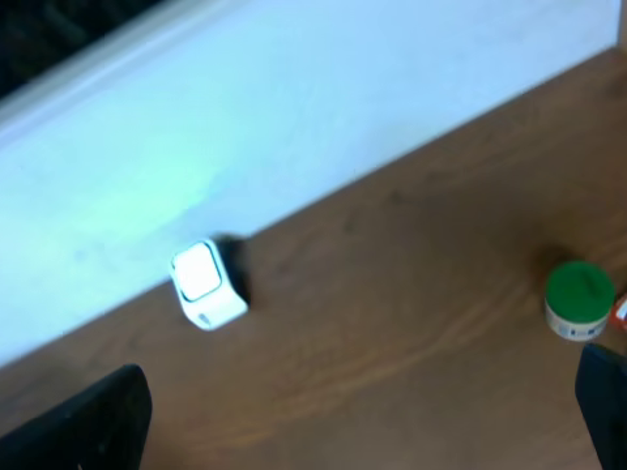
I want to know how far the small white scanner at pixel (214, 304) is from the camera. Round it. 65 cm
What is the length of the small white scanner at pixel (214, 304) at its widest or tallest, whichever is longer? Round it. 13 cm
